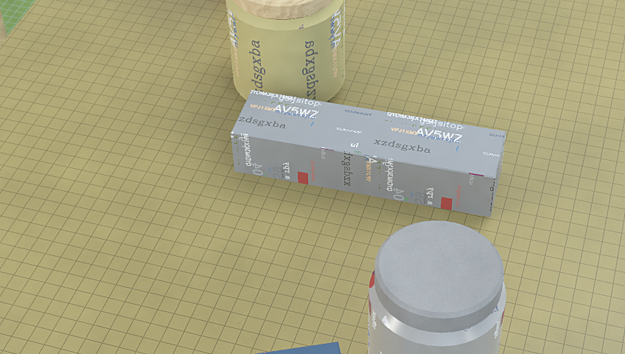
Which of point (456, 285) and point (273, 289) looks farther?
point (273, 289)

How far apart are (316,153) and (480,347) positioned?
0.25 meters

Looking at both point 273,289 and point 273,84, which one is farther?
point 273,84

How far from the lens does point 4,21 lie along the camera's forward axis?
247.4cm

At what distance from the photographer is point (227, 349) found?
2.298 ft

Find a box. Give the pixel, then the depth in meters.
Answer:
[369,152], 0.766 meters

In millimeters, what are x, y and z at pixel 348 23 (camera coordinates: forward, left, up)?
(931, -30, 125)

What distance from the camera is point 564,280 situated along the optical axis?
0.73 metres

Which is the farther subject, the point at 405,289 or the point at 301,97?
the point at 301,97

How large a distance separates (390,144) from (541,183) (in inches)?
4.42

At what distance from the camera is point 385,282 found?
0.55 metres

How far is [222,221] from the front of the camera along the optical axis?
2.548 ft

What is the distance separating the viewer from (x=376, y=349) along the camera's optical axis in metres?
0.58

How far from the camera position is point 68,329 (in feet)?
2.34

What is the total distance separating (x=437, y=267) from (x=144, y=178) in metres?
0.31

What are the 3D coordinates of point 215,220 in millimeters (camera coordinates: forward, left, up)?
(778, 66, -29)

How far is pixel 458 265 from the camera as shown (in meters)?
0.56

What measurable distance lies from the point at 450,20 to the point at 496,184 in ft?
0.68
